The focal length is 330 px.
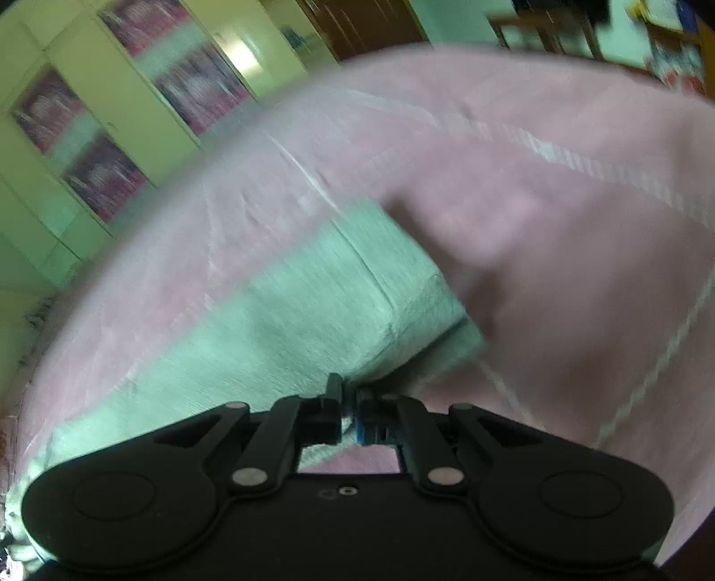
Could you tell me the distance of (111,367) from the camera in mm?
369

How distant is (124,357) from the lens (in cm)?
36.0

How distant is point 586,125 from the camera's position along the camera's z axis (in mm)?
195

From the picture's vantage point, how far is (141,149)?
144.2cm

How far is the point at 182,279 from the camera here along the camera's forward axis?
38.6 centimetres

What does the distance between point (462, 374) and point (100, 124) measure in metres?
2.05

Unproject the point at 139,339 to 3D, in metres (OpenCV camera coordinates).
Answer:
(-0.270, 0.046, 0.362)

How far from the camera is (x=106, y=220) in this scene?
60.92 inches

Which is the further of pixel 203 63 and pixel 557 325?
pixel 203 63

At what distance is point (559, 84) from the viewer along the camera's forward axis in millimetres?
251

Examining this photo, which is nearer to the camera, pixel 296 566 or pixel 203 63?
pixel 296 566

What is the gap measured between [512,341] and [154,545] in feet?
0.48

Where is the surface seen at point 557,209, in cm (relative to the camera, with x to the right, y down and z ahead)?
(12.2, -5.6, 16.6)

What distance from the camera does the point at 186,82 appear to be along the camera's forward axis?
4.396 ft

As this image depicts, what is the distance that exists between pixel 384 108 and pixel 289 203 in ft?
0.63

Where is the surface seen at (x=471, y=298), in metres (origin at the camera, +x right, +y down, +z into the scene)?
(0.060, -0.003, 0.162)

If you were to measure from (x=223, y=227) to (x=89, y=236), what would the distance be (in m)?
1.83

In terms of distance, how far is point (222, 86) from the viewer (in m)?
1.45

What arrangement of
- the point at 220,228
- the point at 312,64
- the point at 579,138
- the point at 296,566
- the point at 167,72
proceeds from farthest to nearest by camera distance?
the point at 312,64, the point at 167,72, the point at 220,228, the point at 579,138, the point at 296,566

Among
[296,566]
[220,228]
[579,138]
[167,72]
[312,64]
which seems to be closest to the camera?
[296,566]

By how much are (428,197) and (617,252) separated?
0.14 m

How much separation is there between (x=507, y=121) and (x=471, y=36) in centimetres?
240.4

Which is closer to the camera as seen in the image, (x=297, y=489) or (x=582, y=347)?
(x=297, y=489)
